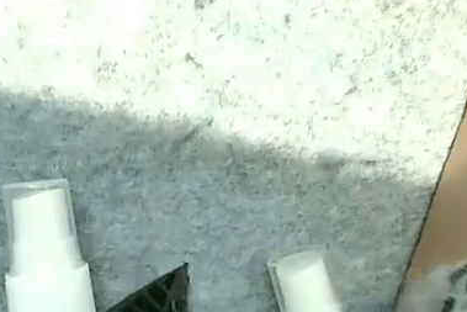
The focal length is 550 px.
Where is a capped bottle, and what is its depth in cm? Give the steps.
Position in the image: (46, 265)
Edges: (10, 265), (81, 258)
Apparent span = √((81 - 10)² + (265 - 258)²) = 71 px
Real span ≈ 1.8 cm
Distance = focal length × real span / apparent span = 550 × 1.8 / 71 = 13.9 cm
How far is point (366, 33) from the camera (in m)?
0.160
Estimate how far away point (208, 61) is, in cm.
16.0
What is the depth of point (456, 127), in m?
0.163
